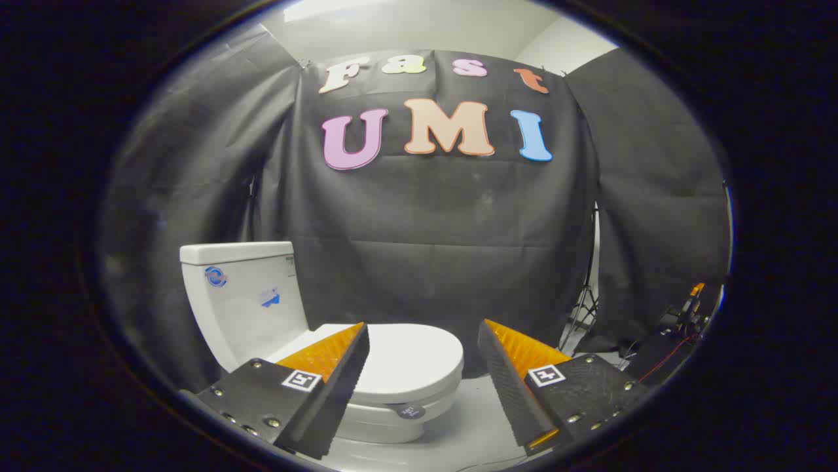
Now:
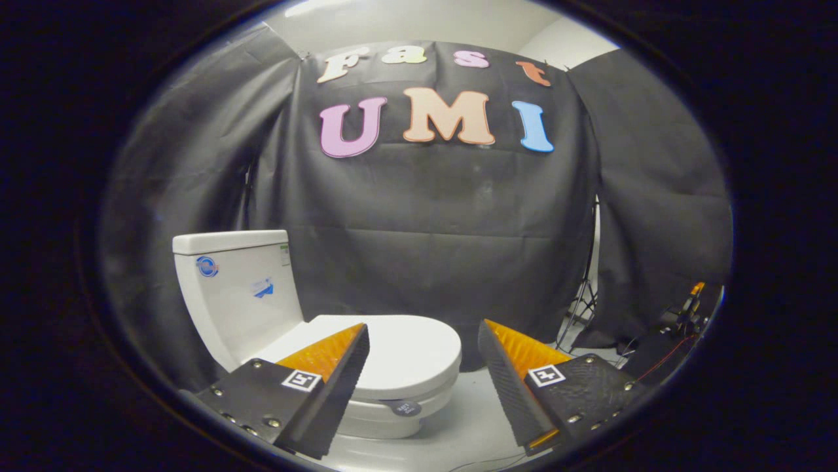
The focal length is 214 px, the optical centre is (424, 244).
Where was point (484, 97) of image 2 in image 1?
[483, 107]
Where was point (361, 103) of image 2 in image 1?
[363, 115]
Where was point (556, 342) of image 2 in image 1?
[559, 348]
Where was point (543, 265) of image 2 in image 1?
[544, 273]
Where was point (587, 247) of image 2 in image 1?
[587, 254]
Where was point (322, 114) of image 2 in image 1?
[324, 125]
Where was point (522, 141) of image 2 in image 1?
[521, 151]
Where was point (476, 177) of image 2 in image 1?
[476, 188]
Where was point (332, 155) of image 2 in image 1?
[335, 167]
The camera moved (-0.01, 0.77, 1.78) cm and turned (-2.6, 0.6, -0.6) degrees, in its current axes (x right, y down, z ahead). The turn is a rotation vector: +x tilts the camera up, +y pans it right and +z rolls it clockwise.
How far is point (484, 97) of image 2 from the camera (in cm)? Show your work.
Match in image 1: (483, 107)
Lens distortion: too large to triangulate
Estimated depth ≈ 69.2 cm
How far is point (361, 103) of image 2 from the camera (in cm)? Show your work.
Match in image 1: (363, 115)
Lens distortion: too large to triangulate
Estimated depth ≈ 72.1 cm
